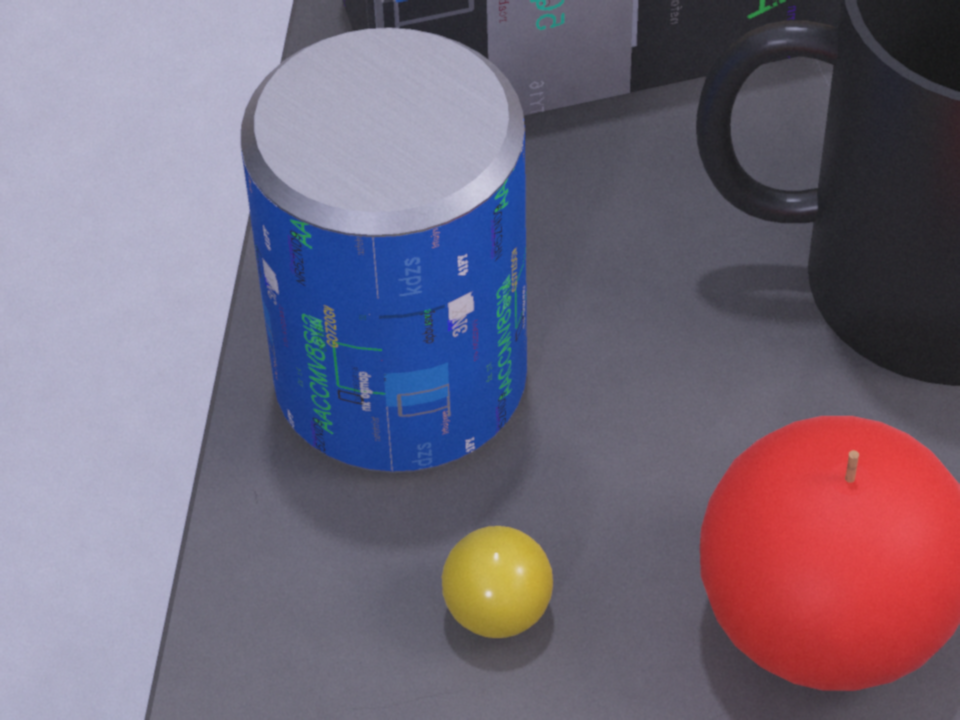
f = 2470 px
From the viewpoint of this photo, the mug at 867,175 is 674 mm away.
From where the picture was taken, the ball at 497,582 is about 647 mm away.
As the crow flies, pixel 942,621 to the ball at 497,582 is 115 mm.
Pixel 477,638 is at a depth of 669 mm.
